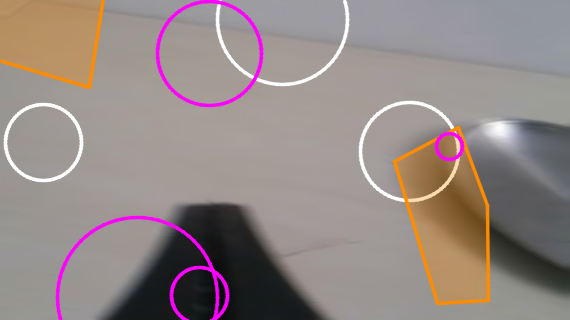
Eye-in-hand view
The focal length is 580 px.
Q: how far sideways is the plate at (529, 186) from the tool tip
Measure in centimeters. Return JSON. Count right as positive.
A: {"right_cm": 25.4}
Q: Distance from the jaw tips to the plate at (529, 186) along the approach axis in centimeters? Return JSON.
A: {"estimate_cm": 31.0}
